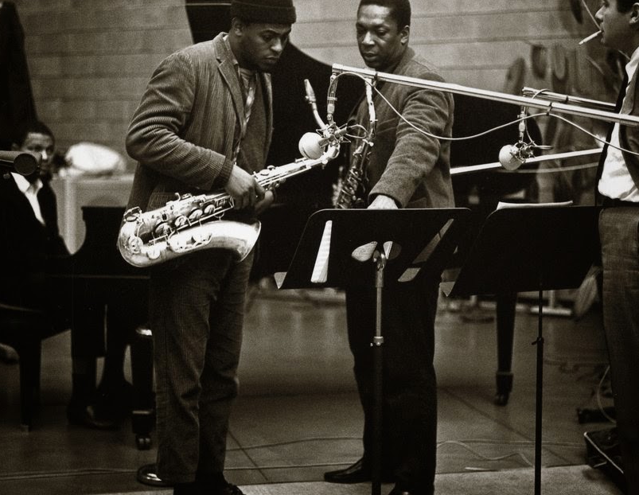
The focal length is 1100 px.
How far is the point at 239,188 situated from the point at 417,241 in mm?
580

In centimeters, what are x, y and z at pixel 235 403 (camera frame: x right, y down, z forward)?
(-38, 70, 497)

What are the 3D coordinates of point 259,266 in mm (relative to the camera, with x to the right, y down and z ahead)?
(-240, 77, 4366)

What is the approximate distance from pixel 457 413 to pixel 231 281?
71.3 inches

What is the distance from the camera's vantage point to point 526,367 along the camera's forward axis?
5.90 meters

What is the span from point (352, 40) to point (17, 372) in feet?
9.04

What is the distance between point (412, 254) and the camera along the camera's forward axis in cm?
295

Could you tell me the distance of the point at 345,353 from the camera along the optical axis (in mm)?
6160

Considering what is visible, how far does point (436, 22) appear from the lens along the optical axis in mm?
6459

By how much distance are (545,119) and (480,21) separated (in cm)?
75

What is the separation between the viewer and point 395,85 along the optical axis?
11.6 ft

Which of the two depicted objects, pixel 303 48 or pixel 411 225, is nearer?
pixel 411 225

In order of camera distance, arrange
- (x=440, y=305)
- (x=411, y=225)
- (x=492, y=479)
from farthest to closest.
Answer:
(x=440, y=305)
(x=492, y=479)
(x=411, y=225)

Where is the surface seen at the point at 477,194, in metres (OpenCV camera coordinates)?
(0.74, -0.25, 5.16)

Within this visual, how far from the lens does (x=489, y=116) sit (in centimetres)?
494

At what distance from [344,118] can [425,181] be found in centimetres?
101

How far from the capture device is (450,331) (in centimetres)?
687

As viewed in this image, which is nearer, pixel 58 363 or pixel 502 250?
pixel 502 250

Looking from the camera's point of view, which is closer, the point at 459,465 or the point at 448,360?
the point at 459,465

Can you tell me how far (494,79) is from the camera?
6735mm

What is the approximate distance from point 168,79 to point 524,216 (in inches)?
42.5

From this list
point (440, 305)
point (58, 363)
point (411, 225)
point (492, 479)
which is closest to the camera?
point (411, 225)

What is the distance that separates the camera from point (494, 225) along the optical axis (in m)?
2.91
